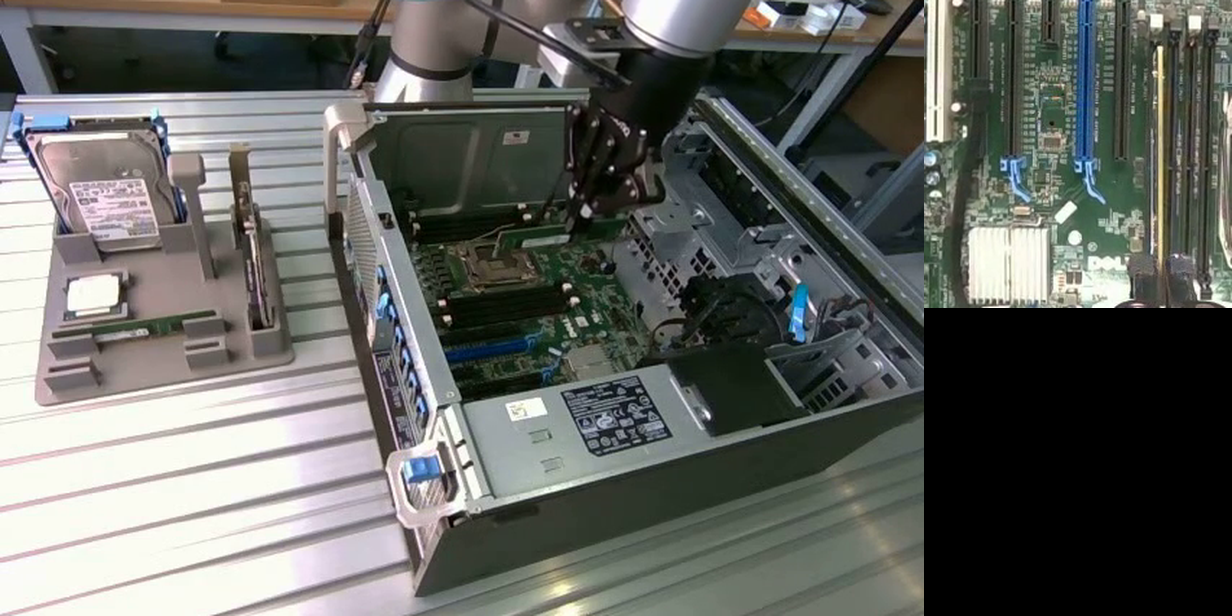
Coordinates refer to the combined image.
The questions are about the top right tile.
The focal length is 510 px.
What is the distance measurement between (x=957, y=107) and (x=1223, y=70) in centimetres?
15.1

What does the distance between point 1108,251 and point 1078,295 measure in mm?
31

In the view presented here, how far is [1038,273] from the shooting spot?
0.298 metres

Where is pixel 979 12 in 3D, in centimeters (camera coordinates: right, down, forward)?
(-5.5, -8.0, 28.8)

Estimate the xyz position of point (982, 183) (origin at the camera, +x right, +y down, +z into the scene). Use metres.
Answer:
(-0.054, 0.016, 0.302)

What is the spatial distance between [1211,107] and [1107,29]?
75 millimetres

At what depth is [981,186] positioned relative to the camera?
0.990 feet

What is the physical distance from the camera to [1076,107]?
0.291m

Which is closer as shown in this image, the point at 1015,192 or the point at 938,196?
the point at 1015,192

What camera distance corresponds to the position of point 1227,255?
29.1 centimetres

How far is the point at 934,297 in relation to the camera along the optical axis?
1.020 ft

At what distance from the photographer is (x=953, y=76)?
29.5 cm

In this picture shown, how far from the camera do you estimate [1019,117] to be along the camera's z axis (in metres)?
0.294

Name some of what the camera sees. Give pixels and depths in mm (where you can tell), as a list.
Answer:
- motherboard [1055, 101]: 293 mm
- ram [1159, 146]

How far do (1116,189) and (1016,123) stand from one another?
0.223ft

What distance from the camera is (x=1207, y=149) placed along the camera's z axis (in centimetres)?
28.5
